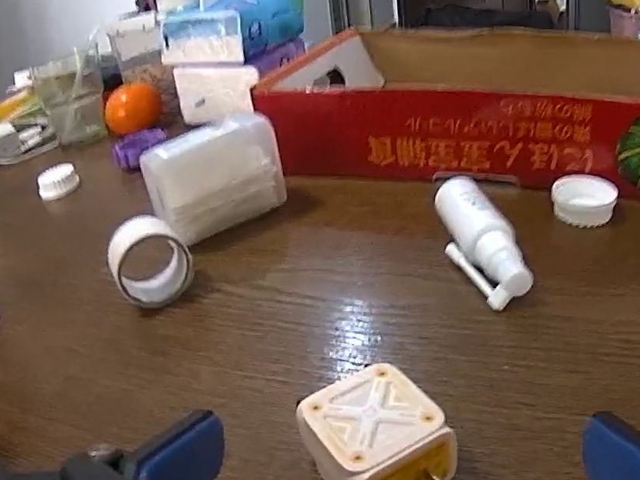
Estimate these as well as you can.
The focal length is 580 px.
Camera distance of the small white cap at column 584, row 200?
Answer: 35.0 cm
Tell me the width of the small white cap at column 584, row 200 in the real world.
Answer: 4.0 cm
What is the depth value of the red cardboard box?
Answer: 36.2 cm
